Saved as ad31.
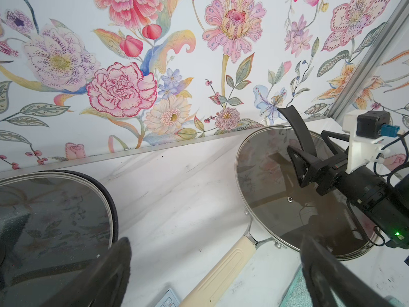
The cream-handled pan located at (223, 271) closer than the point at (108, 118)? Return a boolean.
True
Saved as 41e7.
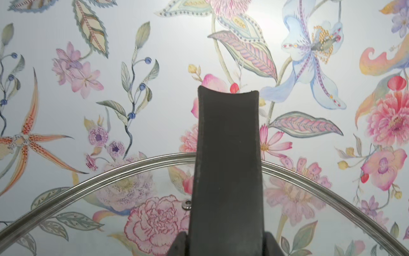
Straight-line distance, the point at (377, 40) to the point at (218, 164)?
49.7 cm.
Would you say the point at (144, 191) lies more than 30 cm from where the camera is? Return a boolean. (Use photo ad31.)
True
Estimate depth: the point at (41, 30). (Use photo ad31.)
31.7 cm.
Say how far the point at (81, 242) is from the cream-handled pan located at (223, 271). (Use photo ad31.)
23.7 cm.
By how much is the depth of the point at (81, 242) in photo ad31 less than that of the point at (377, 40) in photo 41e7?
9.8 cm.
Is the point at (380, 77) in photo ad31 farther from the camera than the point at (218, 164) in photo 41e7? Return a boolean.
True
